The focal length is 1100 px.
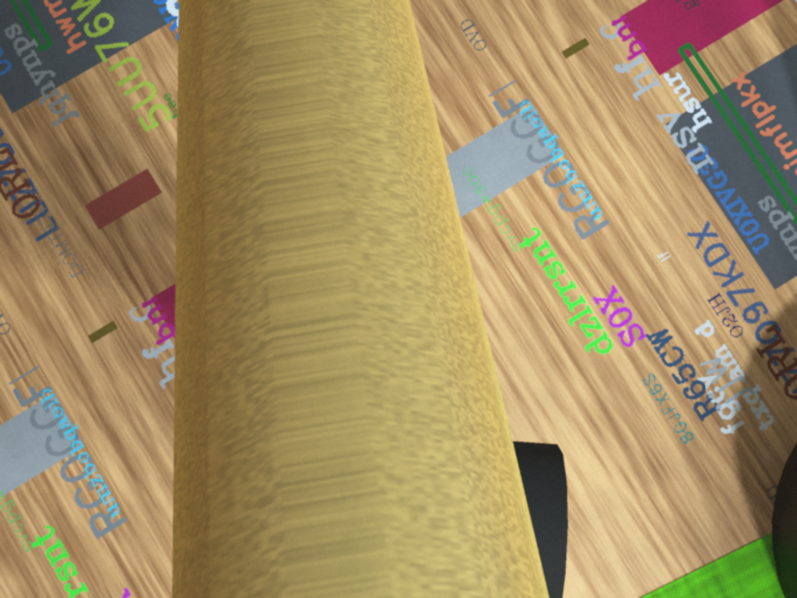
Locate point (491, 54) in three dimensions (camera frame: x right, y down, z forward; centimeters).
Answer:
(4.8, -12.6, 56.9)

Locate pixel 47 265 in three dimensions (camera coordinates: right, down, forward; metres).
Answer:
(-0.176, -0.017, 0.552)

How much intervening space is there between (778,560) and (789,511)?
2.9 centimetres

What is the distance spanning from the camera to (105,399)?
1.781 ft

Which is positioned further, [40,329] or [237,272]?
[40,329]

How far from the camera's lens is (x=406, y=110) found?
0.187 m

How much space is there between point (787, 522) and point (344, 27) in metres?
0.400

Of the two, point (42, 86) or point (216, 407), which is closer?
point (216, 407)

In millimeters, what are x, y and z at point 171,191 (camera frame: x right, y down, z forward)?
(-115, -55, 558)

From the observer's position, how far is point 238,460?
137mm

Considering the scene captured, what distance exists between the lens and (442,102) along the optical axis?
22.24 inches

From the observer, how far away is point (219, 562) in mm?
130

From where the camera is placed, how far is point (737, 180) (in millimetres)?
559

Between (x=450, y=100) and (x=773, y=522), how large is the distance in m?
0.263

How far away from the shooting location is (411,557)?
0.408ft

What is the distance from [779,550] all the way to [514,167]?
22.5 cm

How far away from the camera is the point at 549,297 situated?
1.806 ft

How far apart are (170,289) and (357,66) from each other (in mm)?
381

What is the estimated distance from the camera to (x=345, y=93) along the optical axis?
180 millimetres
